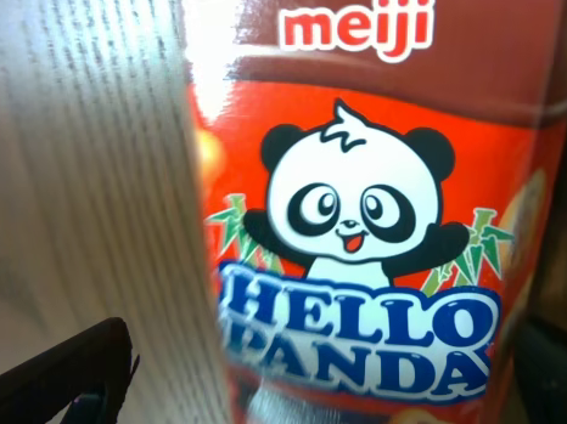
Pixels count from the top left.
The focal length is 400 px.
How far left or right of the fingertips is the Hello Panda box near x=369, y=230?
1.0 cm to the right
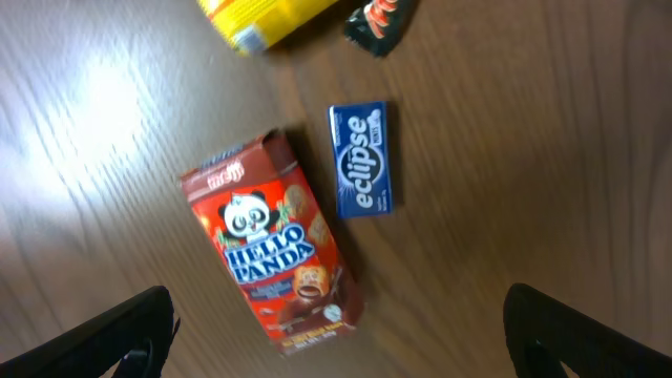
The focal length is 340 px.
How far left or right of the fingertips is the yellow packet?
3.4 cm to the left
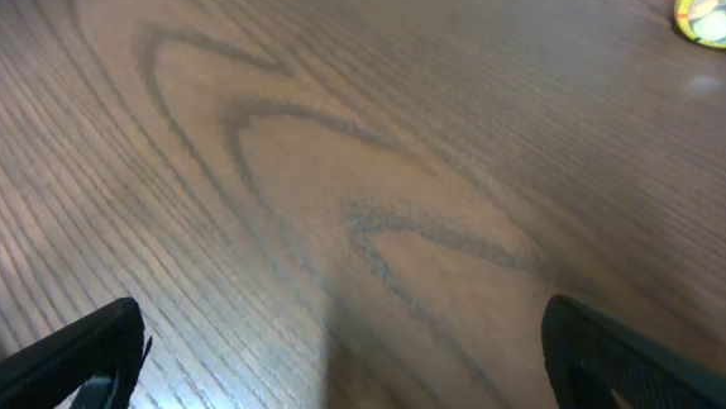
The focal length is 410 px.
How far left or right of the fingertips is the yellow packet near x=713, y=5?
20.5 cm to the right
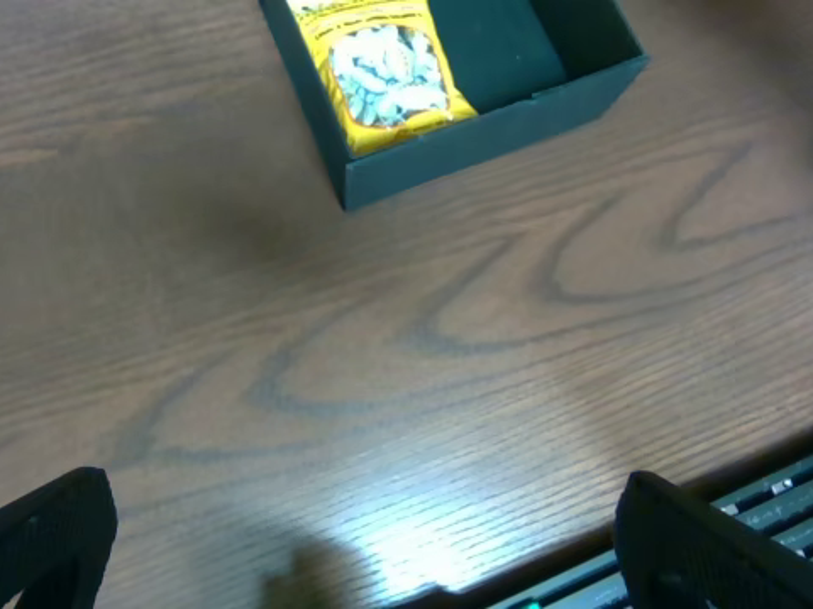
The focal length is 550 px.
How far left or right of the fingertips is the container near x=492, y=129?
8.2 cm to the right
